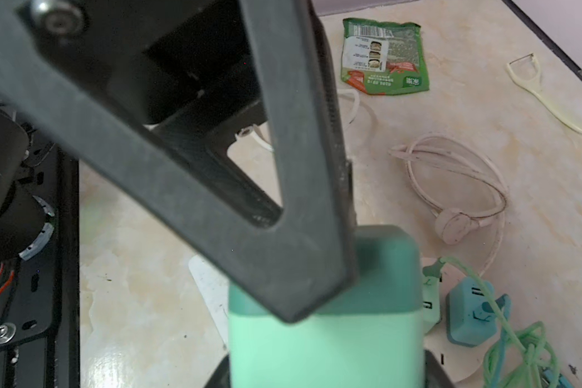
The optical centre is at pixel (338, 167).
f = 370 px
Measured from the camera, what are the coordinates of the green snack packet along x right, y down, z forward? Please use centimeters. -> (8.0, -12.5, 54.6)
xyz of the green charger relative to the camera, in centimeters, axes x right, y down, z forward. -> (0.0, 4.1, 7.6)
